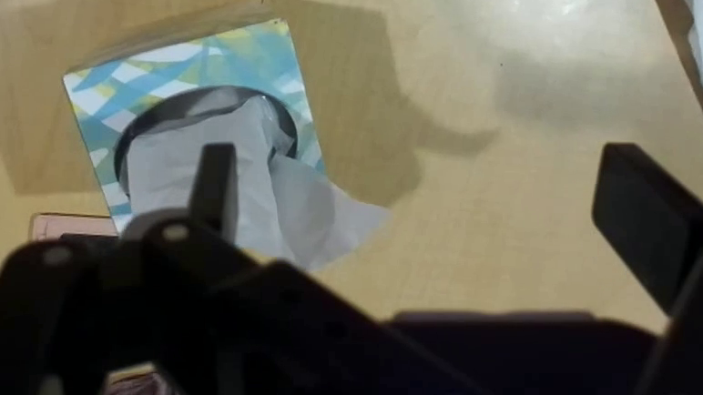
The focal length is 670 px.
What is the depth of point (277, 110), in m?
0.334
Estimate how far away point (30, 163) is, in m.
0.456
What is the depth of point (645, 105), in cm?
49.7
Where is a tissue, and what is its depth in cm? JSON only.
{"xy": [305, 223], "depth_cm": 28.4}
